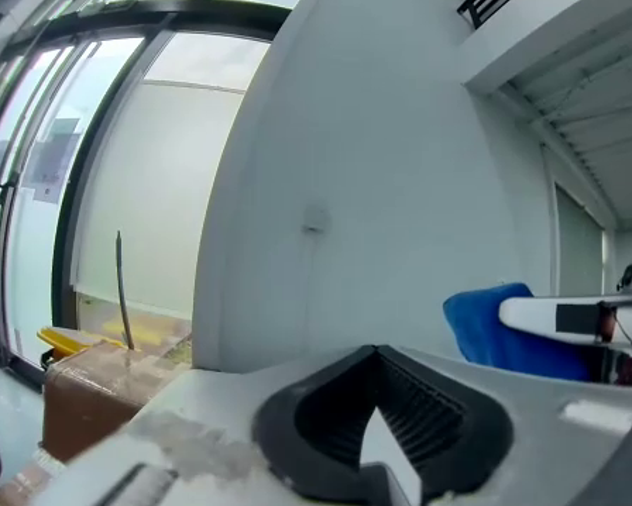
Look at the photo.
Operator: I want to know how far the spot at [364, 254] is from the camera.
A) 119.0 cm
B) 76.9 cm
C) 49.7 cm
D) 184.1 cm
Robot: B
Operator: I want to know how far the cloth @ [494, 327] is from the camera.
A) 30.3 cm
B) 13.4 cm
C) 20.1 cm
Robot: B
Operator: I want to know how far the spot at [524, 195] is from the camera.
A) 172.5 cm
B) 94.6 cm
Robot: B
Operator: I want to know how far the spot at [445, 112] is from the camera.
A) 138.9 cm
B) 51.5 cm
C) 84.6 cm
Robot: C
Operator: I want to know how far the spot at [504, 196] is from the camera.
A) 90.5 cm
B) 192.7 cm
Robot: A
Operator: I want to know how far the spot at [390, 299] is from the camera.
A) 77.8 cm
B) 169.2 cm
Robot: A
